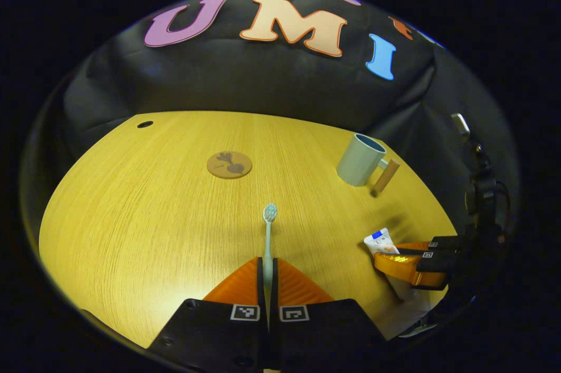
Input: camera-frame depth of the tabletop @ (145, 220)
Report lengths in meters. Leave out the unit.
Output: 0.167
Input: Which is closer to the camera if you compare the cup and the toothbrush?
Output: toothbrush
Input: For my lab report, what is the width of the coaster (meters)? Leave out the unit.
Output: 0.080
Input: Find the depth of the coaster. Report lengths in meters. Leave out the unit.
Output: 0.274
